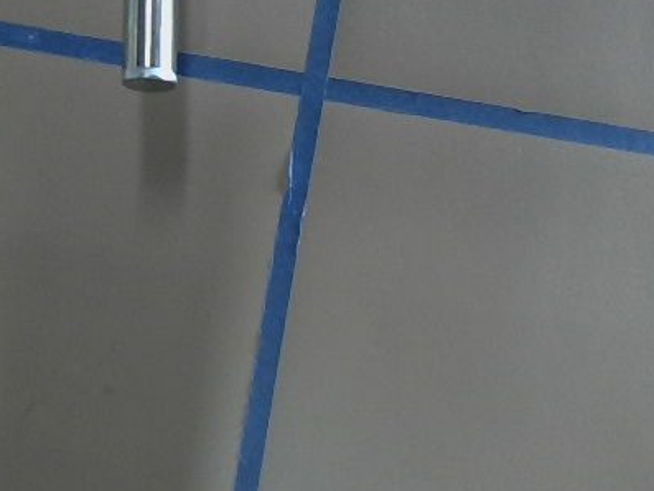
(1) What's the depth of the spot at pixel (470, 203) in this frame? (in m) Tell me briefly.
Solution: The depth of the spot at pixel (470, 203) is 0.319 m.
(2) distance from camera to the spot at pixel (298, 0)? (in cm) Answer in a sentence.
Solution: From the viewpoint of this photo, the spot at pixel (298, 0) is 31.4 cm away.
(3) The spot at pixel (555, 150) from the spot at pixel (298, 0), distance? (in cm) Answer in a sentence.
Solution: The actual distance between the spot at pixel (555, 150) and the spot at pixel (298, 0) is close to 12.6 cm.
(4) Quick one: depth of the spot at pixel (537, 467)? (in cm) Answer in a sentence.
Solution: The spot at pixel (537, 467) is at a depth of 32.4 cm.
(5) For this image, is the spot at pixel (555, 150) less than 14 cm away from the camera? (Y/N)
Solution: N
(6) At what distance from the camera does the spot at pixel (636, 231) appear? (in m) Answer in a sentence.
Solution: The camera sees the spot at pixel (636, 231) at a depth of 0.320 m.
